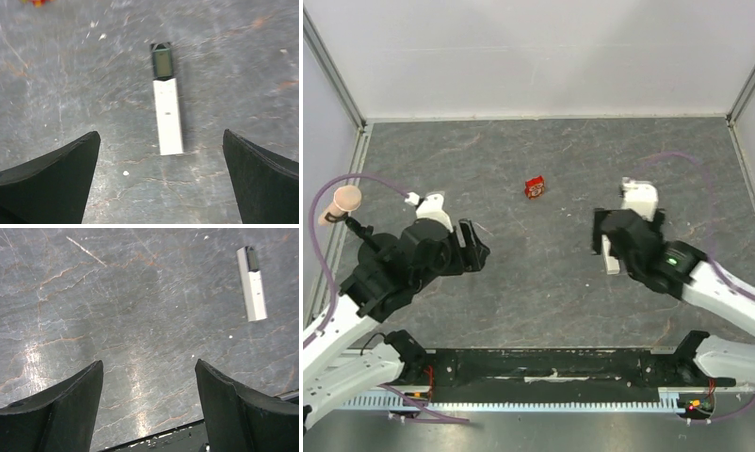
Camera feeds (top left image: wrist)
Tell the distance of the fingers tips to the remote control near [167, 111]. 0.134 m.
